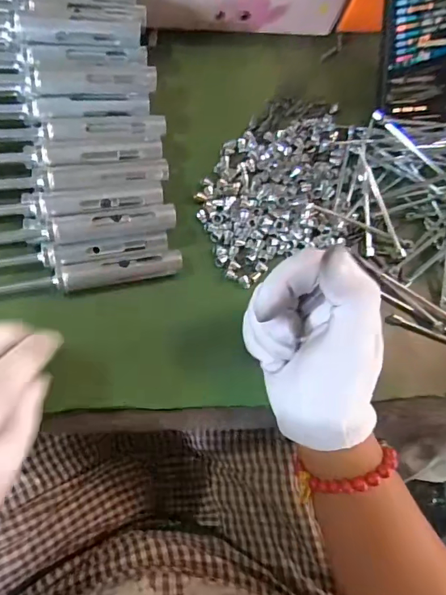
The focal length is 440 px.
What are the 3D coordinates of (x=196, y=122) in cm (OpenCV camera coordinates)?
(-2.5, -14.6, 37.8)

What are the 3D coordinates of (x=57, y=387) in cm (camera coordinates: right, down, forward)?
(-11.3, 6.1, 28.0)

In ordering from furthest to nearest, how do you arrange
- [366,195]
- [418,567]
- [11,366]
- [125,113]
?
[366,195] > [125,113] > [418,567] > [11,366]

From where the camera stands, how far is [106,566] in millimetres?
331

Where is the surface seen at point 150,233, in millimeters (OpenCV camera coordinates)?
(-53, -44, 307)

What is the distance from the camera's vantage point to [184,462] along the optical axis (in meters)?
0.449

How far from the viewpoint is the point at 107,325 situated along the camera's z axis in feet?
0.997

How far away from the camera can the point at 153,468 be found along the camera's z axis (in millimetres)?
440

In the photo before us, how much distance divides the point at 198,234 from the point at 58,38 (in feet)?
0.542

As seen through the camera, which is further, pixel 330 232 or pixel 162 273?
pixel 330 232

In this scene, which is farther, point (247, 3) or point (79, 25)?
point (247, 3)

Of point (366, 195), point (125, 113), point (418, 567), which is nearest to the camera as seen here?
point (418, 567)

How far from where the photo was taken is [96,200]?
0.982 feet

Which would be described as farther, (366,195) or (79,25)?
(366,195)

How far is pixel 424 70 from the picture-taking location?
38.1cm

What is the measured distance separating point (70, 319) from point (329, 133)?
0.254 metres

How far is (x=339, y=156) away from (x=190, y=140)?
4.73 inches

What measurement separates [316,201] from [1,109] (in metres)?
0.249

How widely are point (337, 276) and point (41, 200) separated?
19.5cm

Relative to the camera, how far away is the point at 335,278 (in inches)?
9.18

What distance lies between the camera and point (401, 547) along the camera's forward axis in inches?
10.88

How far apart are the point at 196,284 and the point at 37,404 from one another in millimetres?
142

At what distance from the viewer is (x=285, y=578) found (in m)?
0.375
